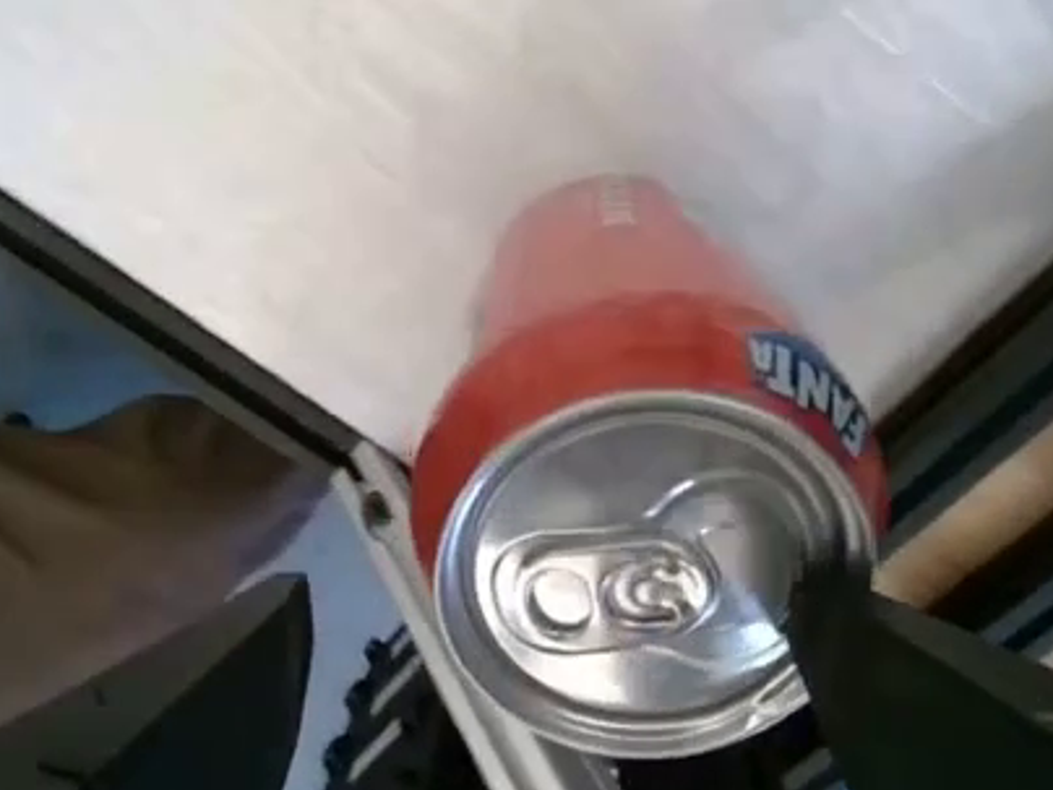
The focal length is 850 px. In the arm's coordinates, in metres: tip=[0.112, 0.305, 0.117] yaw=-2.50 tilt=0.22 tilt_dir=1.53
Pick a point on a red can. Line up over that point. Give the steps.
Red can: at (655, 520)
Spot straight below the gripper: (585, 609)
Error right in the picture: about 0.007 m
Error up in the picture: about 0.015 m
Picture right, in the arm's axes = (cos(yaw), sin(yaw)) = (cos(-2.50), sin(-2.50)) = (-0.801, -0.598)
Picture up, in the arm's axes = (-sin(yaw), cos(yaw)) = (0.598, -0.801)
Move = error right * picture right + error up * picture up = 0.007 * (-0.801, -0.598) + 0.015 * (0.598, -0.801) = (0.003, -0.016) m
New position = tip + move = (0.112, 0.305) + (0.003, -0.016) = (0.115, 0.289) m
Distance to move = sqrt(0.003^2 + (-0.016)^2) = 0.016 m
Already lined up (within 0.02 m)? 0.016 < 0.02, so yes
